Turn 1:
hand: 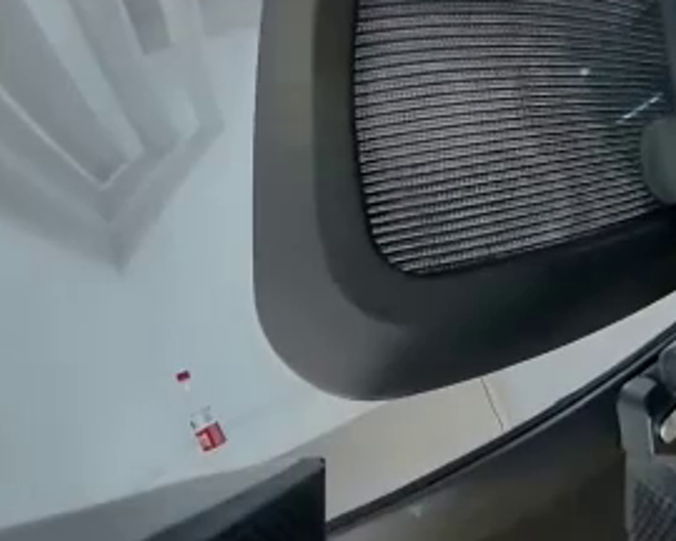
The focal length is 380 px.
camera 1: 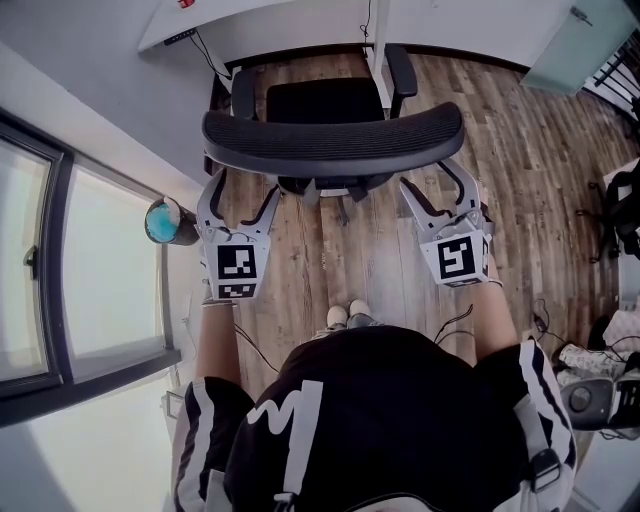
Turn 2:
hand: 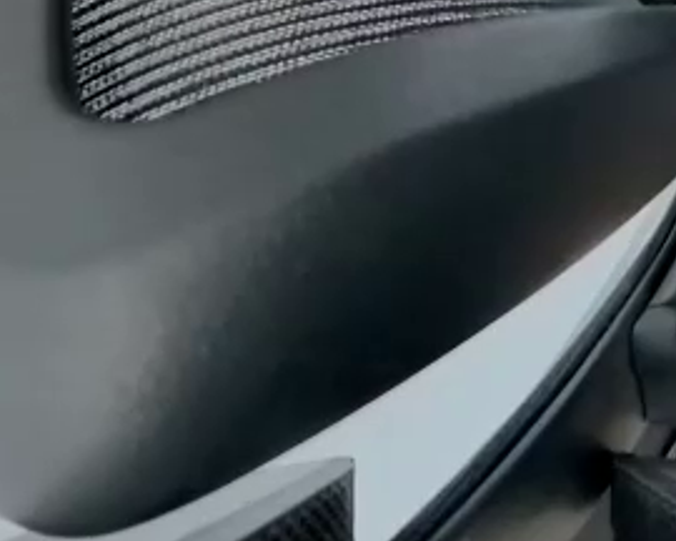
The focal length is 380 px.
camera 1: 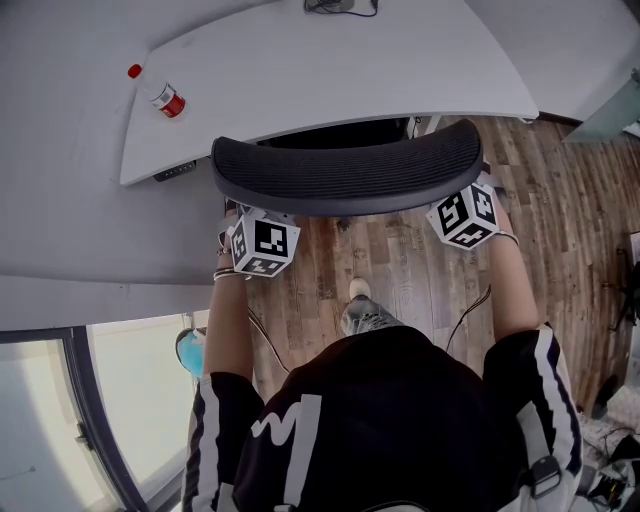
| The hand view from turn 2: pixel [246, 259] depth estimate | 2.9 inches |
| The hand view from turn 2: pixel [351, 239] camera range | 3.0 inches |
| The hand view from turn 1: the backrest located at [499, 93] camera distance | 4.4 inches |
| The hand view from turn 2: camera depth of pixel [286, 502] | 3.3 inches |
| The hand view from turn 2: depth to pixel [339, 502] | 3.6 inches |
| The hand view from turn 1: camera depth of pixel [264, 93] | 4.9 inches |
